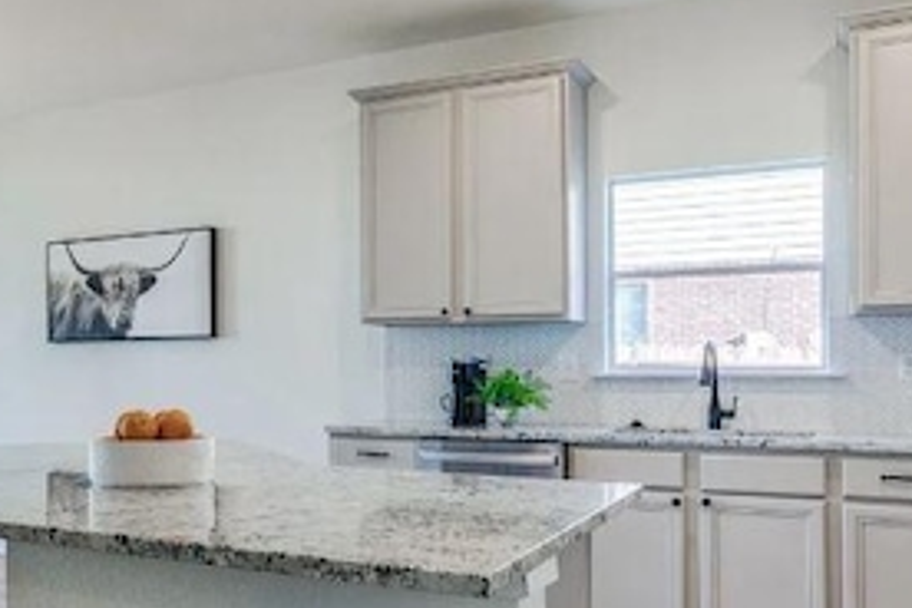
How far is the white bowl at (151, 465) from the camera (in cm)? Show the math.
Opposite edges: (88, 461), (215, 461)
Actual span ≈ 28.2 cm
Span in the image = 215 − 88 = 127 px
Focal length ≈ 1040 px
Distance = focal length × actual span / span in the image = 1040 × 28.2 / 127 = 230.9 cm
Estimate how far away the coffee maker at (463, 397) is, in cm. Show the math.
Opposite edges: (466, 358), (465, 428)
Actual span ≈ 31.1 cm
Span in the image = √((466 − 465)² + (428 − 358)²) = 70 px
Distance = focal length × actual span / span in the image = 1040 × 31.1 / 70 = 462.1 cm
